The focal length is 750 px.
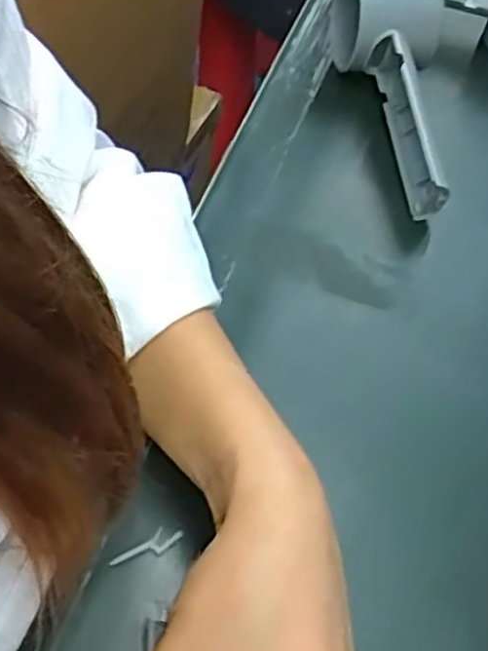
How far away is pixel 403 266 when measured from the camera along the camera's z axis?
391mm

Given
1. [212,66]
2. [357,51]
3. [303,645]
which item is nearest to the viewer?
[303,645]

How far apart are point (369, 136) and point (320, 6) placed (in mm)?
112

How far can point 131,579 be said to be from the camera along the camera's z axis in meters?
0.29

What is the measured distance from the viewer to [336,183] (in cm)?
41.6

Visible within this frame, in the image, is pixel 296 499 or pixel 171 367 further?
pixel 171 367

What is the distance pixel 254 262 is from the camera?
0.37 meters

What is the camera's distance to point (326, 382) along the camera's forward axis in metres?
0.36

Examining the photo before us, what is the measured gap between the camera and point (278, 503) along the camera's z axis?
0.757 ft

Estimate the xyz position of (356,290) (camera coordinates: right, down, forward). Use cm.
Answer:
(5.6, -1.8, 37.6)

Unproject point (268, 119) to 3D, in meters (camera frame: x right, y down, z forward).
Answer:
(0.014, -0.122, 0.438)

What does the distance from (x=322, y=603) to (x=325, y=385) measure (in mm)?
149

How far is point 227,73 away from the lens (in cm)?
114.0

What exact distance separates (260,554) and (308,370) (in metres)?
0.15

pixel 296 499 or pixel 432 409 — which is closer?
pixel 296 499

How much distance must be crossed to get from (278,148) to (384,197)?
0.07 metres

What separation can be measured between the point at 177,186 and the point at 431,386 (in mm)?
152

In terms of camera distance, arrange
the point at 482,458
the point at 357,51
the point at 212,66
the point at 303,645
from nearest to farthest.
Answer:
the point at 303,645 < the point at 482,458 < the point at 357,51 < the point at 212,66

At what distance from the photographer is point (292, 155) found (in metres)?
0.42

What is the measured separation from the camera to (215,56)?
112.3 cm

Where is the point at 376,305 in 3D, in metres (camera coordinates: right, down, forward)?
(0.066, -0.010, 0.373)
